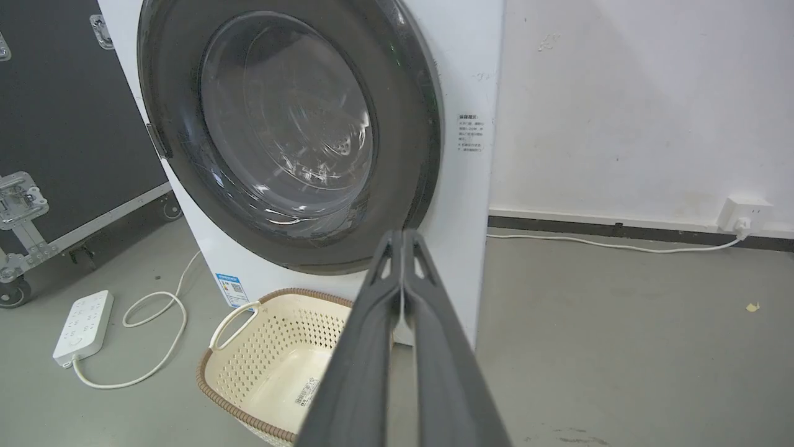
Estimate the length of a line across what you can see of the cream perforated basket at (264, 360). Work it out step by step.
Real size ≈ 25.3 cm
Edge pixels: (239, 420), (296, 288)
Size in the image = sqrt((296 - 239)^2 + (420 - 288)^2) = 144 px
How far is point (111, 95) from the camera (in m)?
0.974
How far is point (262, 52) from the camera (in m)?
0.431
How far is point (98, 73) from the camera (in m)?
0.929
